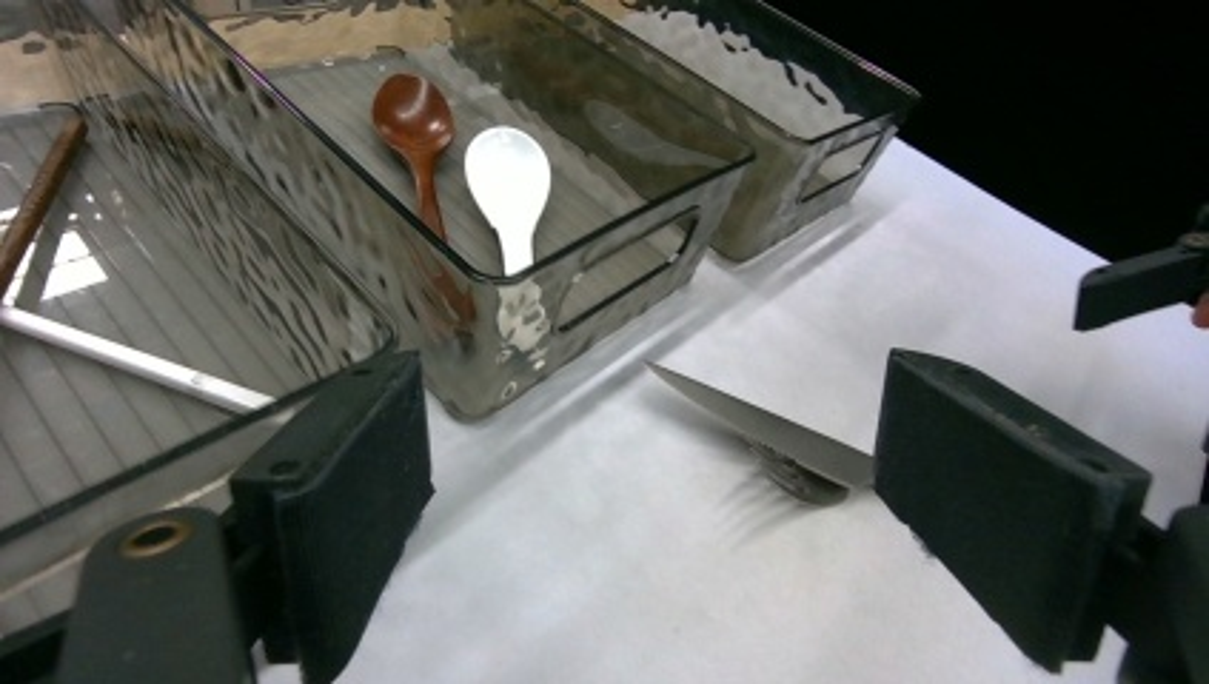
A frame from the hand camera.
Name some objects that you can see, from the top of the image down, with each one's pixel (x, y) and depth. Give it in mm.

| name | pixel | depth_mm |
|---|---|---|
| brown wooden spoon | [412, 115] | 315 |
| transparent gray plastic bin | [816, 115] | 413 |
| white spoon | [506, 169] | 306 |
| brown wooden stick | [52, 172] | 244 |
| transparent gray plastic bin | [642, 186] | 320 |
| transparent gray plastic bin | [163, 317] | 225 |
| white stick | [195, 383] | 203 |
| silver knife | [816, 468] | 244 |

